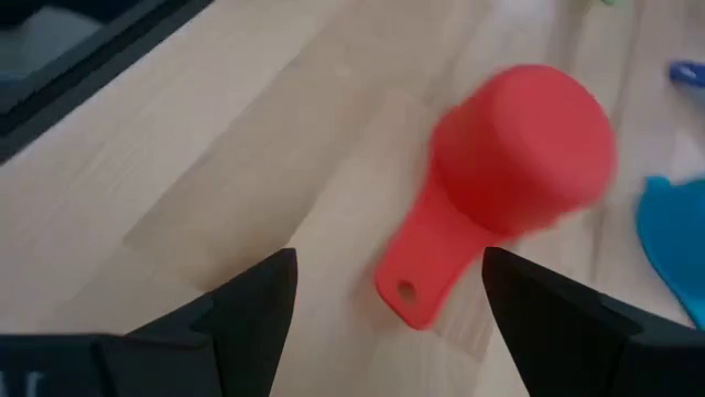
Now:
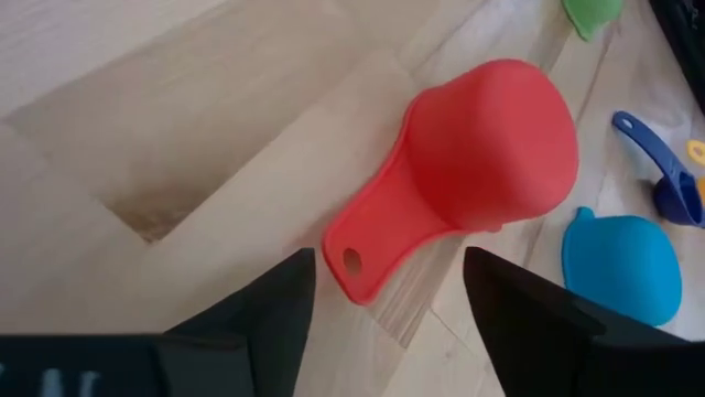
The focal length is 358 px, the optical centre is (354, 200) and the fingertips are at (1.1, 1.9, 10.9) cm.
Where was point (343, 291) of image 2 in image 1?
[403, 320]
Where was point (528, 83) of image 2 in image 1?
[540, 84]
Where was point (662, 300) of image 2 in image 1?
out of view
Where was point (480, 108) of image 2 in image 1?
[496, 121]
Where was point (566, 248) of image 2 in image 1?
[642, 225]
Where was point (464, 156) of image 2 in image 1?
[491, 167]
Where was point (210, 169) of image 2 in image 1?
[270, 235]
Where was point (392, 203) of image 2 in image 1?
[435, 227]
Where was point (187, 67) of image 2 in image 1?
[239, 158]
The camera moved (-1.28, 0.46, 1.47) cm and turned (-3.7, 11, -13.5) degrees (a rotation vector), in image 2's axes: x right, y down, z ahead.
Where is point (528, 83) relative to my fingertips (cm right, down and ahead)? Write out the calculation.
Same point in image 1: (540, 84)
Lens distortion: small
With the camera's turn undone = (540, 84) rotated by (3.7, -11, 13.5) degrees = (485, 105)
Parallax in x = 485 − 528 = -43 px
Pixels from centre = 485 − 354 = 131 px
Depth = (focal length × move right − pixels from centre × move ahead) / parallax = (358 × (-1.28) − 131 × 1.47) / (-43) = (-458.24 − 192.57) / (-43) = -650.81 / (-43) = 15.1 cm
Right of the camera = (x − centre x) × depth / focal length = (528 − 354) × 15.1 / 358 = 7.3 cm
Down from the camera = (y − centre y) × depth / focal length = (83 − 200) × 15.1 / 358 = -4.9 cm
From the fingertips = (right, down, depth) − fingertips = (7.3, -4.9, 15.1) − (1.1, 1.9, 10.9) = (6.2, -6.8, 4.2) cm
Between the fingers? no
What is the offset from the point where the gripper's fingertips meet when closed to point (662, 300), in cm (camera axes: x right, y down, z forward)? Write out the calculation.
Same point in image 1: out of view, so can't triangulate
Depth ≈ 19.6 cm
Right of the camera ≈ 17.1 cm
Down from the camera ≈ 5.6 cm
From the fingertips = (right, down, depth) − fingertips = (17.1, 5.6, 19.6) − (1.1, 1.9, 10.9) = (16.0, 3.7, 8.7) cm
Between the fingers? no
